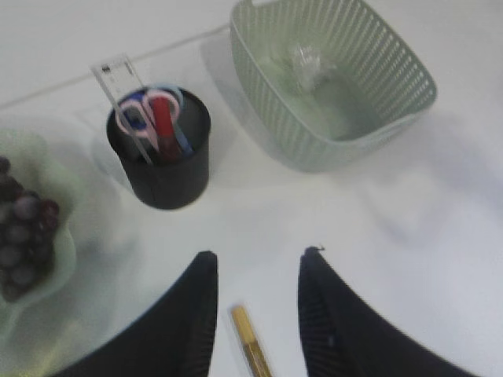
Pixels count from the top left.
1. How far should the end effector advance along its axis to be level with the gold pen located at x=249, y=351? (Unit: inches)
approx. 6.0 inches
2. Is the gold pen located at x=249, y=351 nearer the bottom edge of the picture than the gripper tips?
yes
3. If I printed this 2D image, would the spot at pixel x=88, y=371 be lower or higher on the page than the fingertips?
lower
